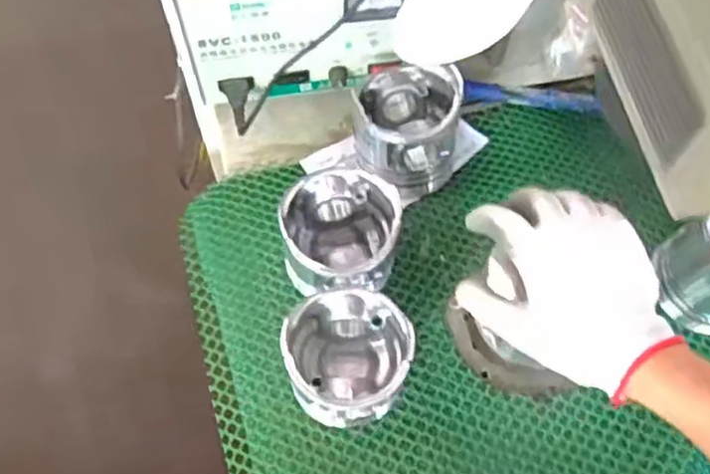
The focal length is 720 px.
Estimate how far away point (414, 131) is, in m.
0.589
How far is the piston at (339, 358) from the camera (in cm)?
53.8
